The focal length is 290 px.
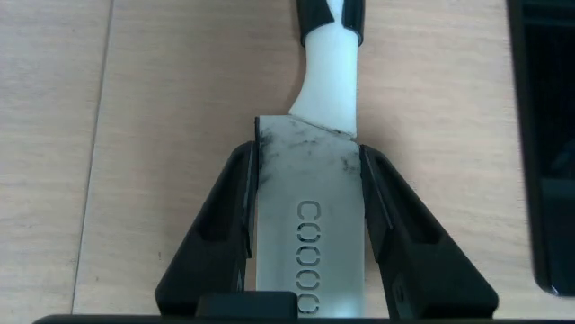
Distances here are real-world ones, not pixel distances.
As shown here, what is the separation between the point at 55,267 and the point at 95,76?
0.318 ft

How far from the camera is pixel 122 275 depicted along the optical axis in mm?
142

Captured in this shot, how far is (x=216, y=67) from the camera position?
0.154 metres

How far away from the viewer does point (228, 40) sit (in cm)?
15.4

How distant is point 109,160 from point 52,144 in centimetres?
3.0

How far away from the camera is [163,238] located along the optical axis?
0.143m

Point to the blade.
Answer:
(309, 207)

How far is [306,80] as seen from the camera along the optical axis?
0.139 metres

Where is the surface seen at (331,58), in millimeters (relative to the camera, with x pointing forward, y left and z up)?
(138, -21, 48)

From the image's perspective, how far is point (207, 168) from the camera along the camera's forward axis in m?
0.149

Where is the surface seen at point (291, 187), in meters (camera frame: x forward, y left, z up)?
(0.120, -0.002, -0.011)

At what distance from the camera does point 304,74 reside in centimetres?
15.4

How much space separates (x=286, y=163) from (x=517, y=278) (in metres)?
0.134

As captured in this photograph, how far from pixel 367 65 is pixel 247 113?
6.8 centimetres

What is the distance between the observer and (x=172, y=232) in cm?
14.3
